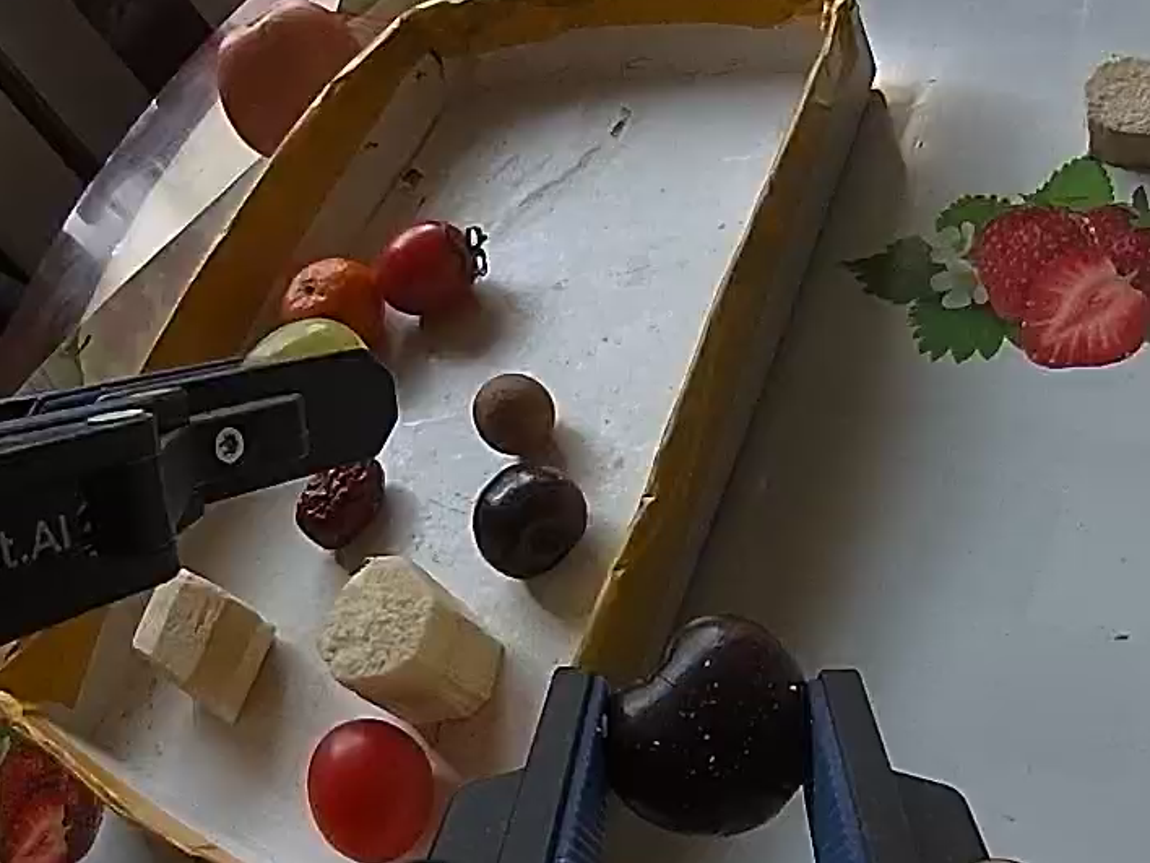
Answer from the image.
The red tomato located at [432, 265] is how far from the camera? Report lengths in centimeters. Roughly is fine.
30cm or so.
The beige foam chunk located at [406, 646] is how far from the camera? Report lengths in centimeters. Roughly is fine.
21cm or so.
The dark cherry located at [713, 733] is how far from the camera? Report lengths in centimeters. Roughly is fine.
11cm or so.
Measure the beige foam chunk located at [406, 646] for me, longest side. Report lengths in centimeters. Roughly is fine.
I make the beige foam chunk located at [406, 646] about 4cm.
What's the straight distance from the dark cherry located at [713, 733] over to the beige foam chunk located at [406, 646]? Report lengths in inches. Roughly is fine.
I'd say 5in.
